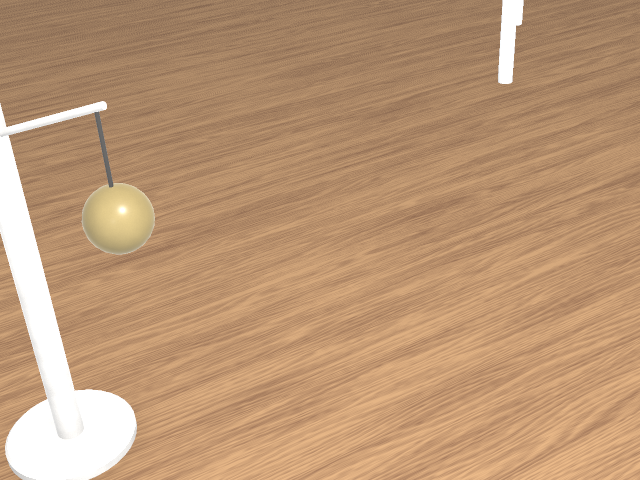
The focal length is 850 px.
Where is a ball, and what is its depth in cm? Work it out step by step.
Position in the image: (118, 218)
Edges: (82, 218), (154, 218)
Apparent size = 154 − 82 = 72 px
Physical size ≈ 5.5 cm
Distance = focal length × physical size / apparent size = 850 × 5.5 / 72 = 64.9 cm
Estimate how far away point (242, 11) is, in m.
2.187
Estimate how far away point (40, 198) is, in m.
1.338
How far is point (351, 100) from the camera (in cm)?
162.6
